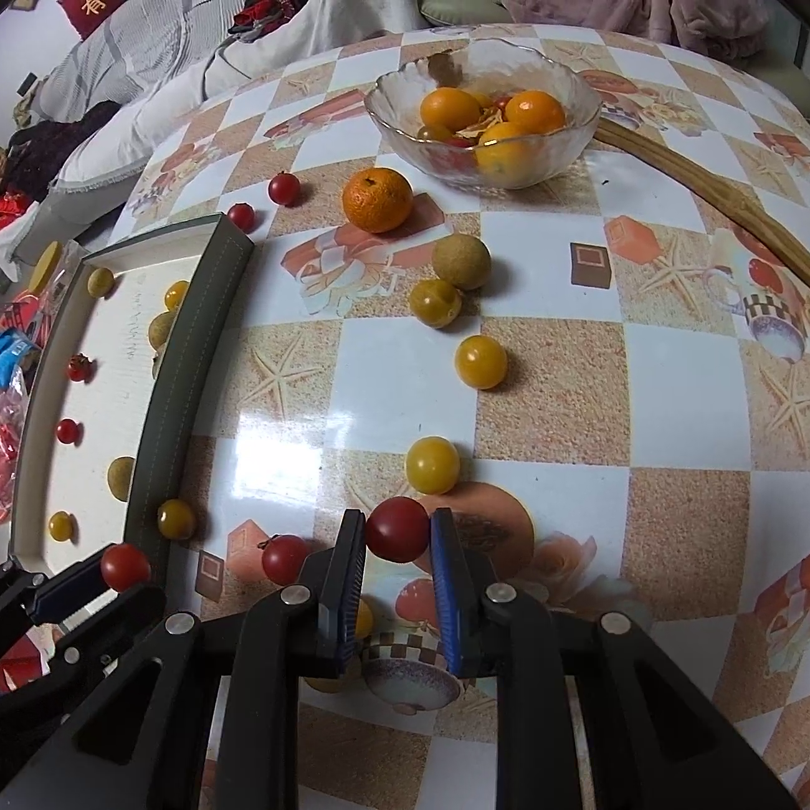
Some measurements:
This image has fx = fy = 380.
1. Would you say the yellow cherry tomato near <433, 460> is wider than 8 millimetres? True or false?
True
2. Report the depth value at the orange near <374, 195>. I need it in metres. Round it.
0.16
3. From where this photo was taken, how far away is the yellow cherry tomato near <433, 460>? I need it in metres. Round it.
0.14
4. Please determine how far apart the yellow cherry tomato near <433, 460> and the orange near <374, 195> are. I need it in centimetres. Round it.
13
